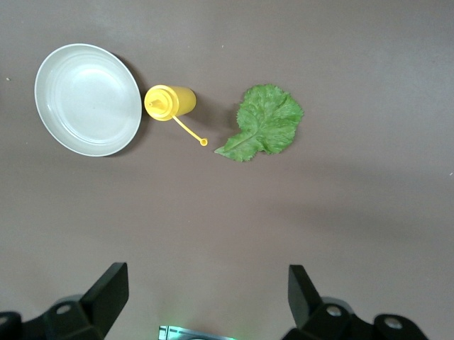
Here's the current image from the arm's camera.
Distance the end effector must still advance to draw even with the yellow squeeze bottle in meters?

approx. 0.212 m

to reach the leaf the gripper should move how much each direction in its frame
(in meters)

right by 0.089 m, up by 0.121 m, forward by 0.342 m

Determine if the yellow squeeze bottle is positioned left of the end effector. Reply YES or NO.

YES

